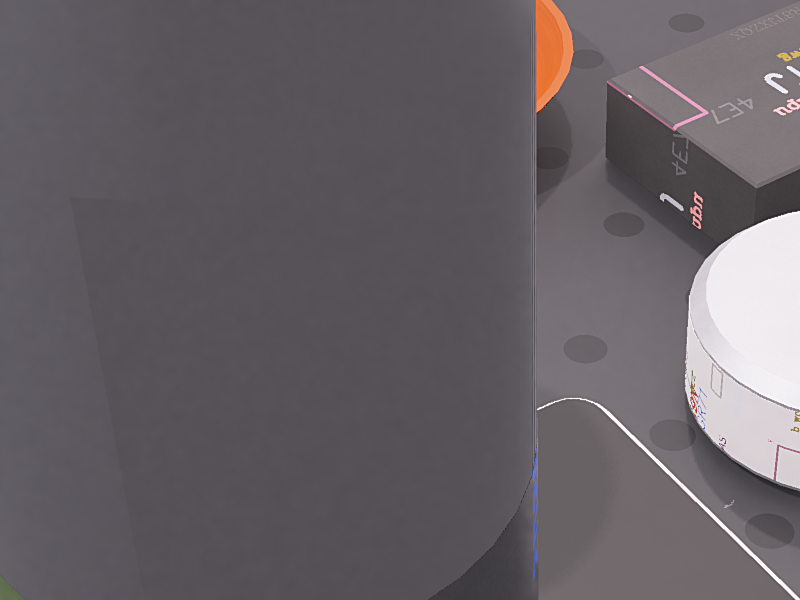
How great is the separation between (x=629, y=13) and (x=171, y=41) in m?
0.487

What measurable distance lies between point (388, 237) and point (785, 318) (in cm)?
28.9

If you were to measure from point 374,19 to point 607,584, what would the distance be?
27.3cm

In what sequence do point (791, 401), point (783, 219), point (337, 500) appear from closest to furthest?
point (337, 500)
point (791, 401)
point (783, 219)

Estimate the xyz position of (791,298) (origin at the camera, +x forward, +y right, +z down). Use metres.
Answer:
(0.514, 0.101, 0.000)

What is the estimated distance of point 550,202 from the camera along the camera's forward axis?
0.609m

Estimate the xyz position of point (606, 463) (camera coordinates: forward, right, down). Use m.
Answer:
(0.508, 0.052, 0.042)

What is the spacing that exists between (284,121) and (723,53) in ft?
1.343

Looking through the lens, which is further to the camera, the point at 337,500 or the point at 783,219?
the point at 783,219

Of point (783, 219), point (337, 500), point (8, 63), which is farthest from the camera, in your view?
point (783, 219)

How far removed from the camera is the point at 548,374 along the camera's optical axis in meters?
0.548

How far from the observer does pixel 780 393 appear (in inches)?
19.28

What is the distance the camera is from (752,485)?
1.678 ft

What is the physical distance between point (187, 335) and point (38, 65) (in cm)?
3.6

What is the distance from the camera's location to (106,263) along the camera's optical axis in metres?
0.231

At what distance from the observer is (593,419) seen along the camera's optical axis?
0.521m

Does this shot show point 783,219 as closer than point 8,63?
No

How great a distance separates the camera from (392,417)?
0.255 metres

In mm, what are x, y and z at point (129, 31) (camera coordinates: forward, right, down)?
(220, -30, -30)

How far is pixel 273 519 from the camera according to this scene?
0.257 metres

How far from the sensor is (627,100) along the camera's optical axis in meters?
0.601

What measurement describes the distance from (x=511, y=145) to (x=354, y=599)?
0.066 meters
